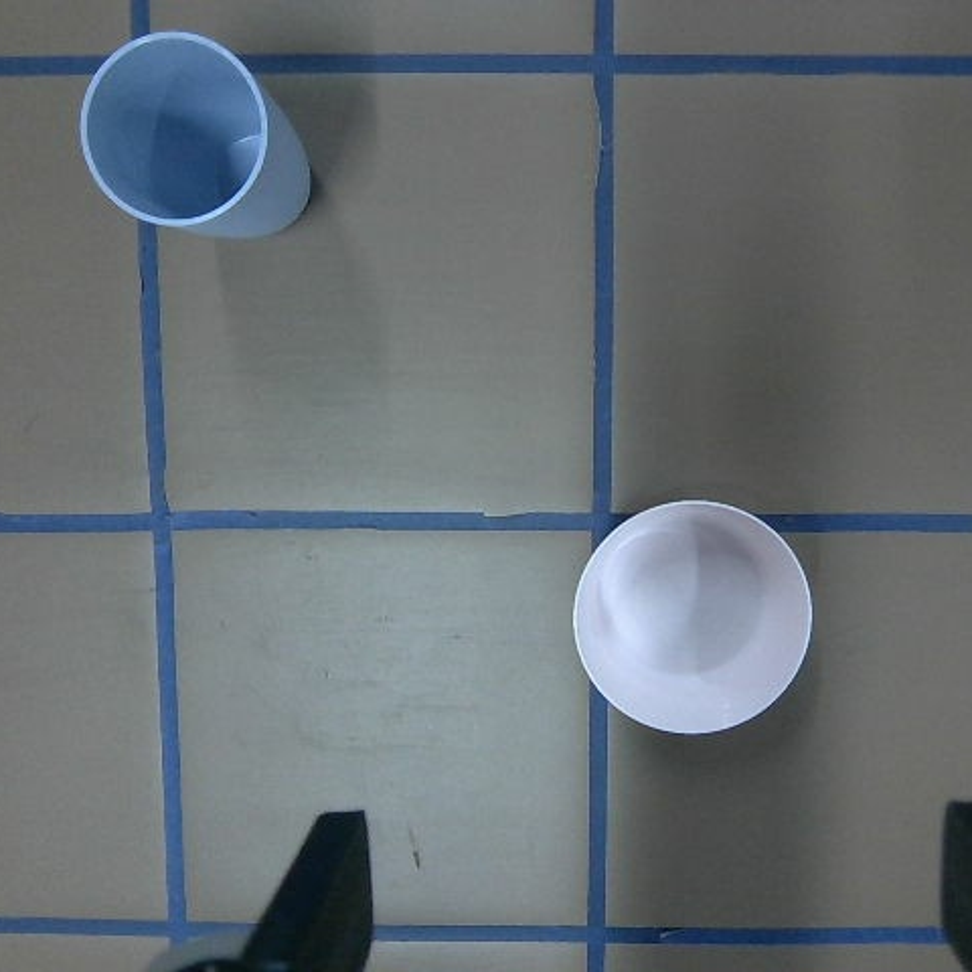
How far sideways must you move the gripper to be aligned with the pale pink bowl at pixel (695, 616)? Answer: For the pale pink bowl at pixel (695, 616): 2.1 inches to the right.
With 6.2 inches more along my pointing direction, would I still be short of the pale pink bowl at pixel (695, 616)? Return a boolean. Answer: true
